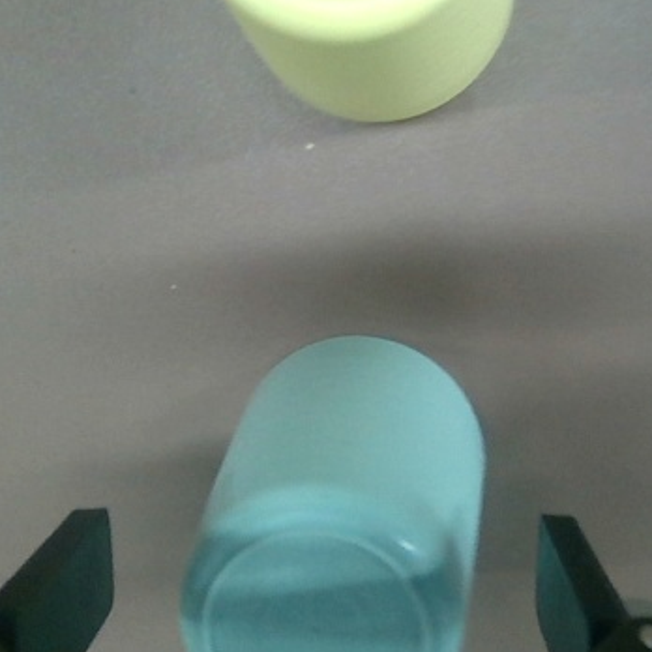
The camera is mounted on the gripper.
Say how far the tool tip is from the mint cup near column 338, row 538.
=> About 3.4 centimeters.
